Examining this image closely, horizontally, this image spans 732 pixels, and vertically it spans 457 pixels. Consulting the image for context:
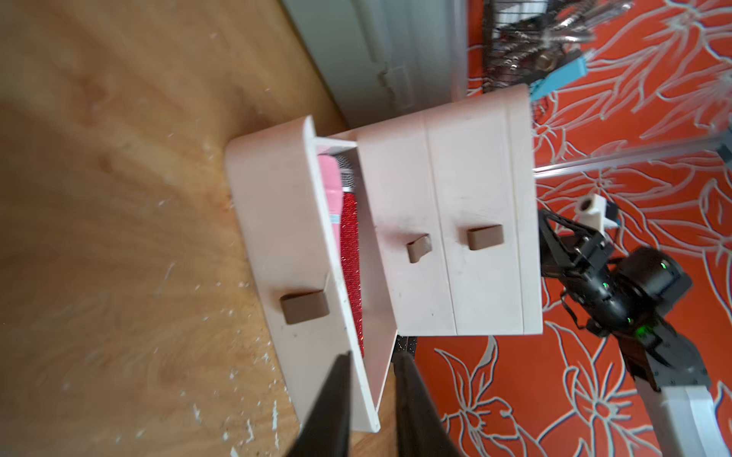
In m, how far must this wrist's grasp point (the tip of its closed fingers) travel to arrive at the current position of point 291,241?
0.125

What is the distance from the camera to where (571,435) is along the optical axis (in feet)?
2.032

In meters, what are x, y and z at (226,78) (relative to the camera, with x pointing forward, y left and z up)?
(0.220, 0.123, 0.115)

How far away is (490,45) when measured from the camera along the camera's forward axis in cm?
42.4

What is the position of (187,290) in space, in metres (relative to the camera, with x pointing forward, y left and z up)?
(0.167, 0.118, -0.042)

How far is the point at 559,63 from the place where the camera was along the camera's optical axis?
0.433 metres

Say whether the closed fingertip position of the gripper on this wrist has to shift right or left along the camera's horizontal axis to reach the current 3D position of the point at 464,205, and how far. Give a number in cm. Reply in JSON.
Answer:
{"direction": "right", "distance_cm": 10.2}

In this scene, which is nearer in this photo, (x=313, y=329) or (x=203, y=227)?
(x=203, y=227)

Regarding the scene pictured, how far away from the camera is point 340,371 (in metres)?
0.083

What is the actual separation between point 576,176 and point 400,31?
86.2 centimetres

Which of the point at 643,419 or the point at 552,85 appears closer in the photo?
the point at 552,85

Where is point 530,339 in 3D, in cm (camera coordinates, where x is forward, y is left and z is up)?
(72.3, -45.5, -31.1)

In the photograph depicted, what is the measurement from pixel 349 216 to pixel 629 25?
27.27 inches

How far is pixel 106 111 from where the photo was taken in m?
0.137

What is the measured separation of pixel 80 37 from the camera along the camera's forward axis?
0.130 meters

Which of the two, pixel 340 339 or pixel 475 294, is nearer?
pixel 340 339

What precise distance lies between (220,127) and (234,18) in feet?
0.364

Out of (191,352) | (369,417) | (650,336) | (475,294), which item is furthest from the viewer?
(650,336)

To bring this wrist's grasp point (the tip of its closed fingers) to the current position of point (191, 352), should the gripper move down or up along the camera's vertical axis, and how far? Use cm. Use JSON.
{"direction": "down", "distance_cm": 2.8}

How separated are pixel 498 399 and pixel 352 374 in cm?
67.7

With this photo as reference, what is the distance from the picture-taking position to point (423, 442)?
2.29 inches

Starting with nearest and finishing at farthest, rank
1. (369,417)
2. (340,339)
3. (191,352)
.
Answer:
(191,352), (340,339), (369,417)

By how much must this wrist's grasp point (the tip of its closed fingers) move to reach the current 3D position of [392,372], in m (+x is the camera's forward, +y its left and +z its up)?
(0.459, -0.051, -0.256)

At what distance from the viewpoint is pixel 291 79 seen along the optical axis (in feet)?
1.050

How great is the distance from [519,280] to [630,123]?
31.19 inches

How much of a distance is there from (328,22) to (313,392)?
388mm

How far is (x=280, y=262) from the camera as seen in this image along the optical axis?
8.13 inches
